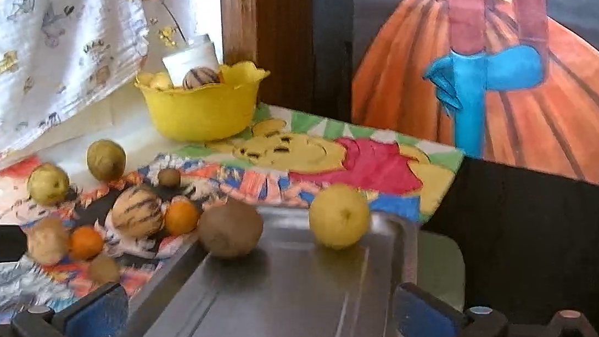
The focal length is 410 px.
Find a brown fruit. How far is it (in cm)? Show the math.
Position in the image: (231, 229)
Opposite edges: (199, 223), (261, 234)
Size in pixels = sqrt((261 - 199)^2 + (234 - 223)^2) = 63 px
True size ≈ 5.5 cm
Distance from the camera = focal length * true size / size in pixels = 410 * 5.5 / 63 = 35.8 cm
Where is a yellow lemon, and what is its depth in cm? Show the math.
Position in the image: (338, 215)
Opposite edges: (333, 184), (346, 248)
Size in pixels = sqrt((346 - 333)^2 + (248 - 184)^2) = 65 px
True size ≈ 5.5 cm
Distance from the camera = focal length * true size / size in pixels = 410 * 5.5 / 65 = 34.7 cm
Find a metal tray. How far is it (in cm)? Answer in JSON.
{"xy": [283, 331], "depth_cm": 27.5}
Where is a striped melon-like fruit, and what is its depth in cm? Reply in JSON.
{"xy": [138, 214], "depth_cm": 37.4}
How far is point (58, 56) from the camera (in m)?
0.526
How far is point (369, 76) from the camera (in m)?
0.839
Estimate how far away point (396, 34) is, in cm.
77.0
